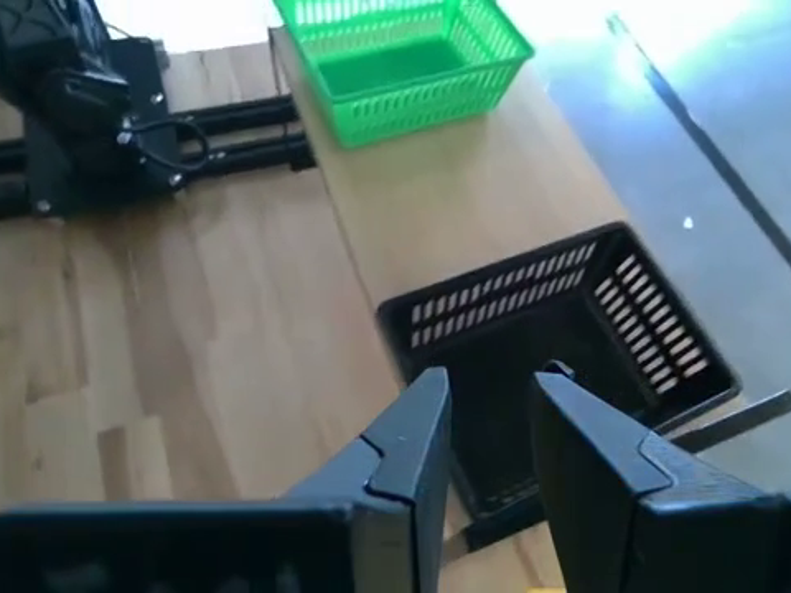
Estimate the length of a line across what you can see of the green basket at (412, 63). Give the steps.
Actual span ~ 14.8 cm
Edges: (307, 73), (516, 73)
Span in the image = 516 - 307 = 209 px
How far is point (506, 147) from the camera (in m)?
0.398
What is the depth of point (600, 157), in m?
1.851
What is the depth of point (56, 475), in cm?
38.1
